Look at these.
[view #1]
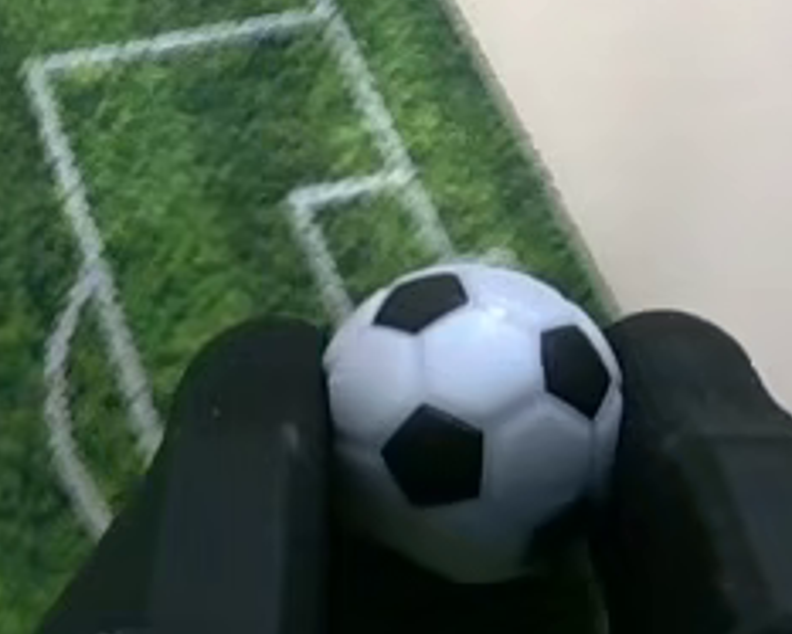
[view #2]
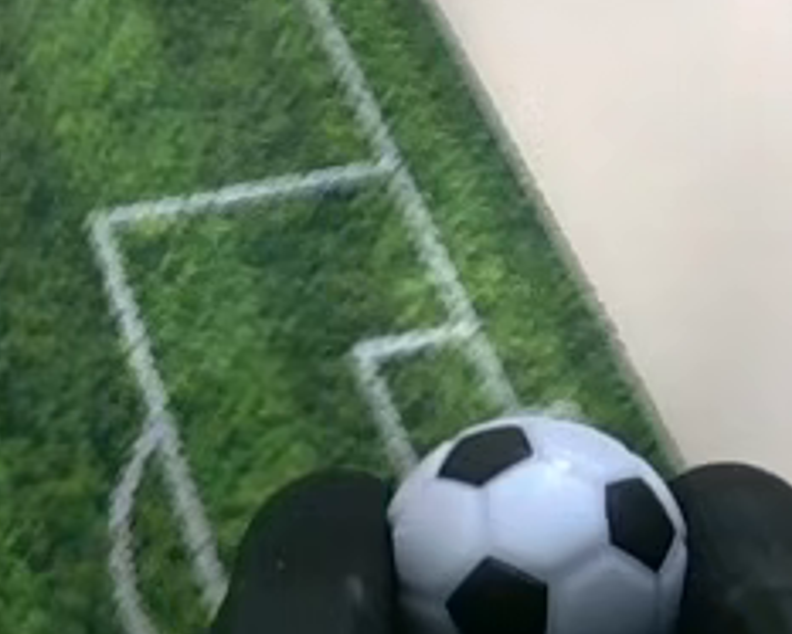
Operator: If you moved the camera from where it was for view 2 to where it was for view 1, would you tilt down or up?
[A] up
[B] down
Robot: B
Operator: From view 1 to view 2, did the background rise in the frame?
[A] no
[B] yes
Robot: A
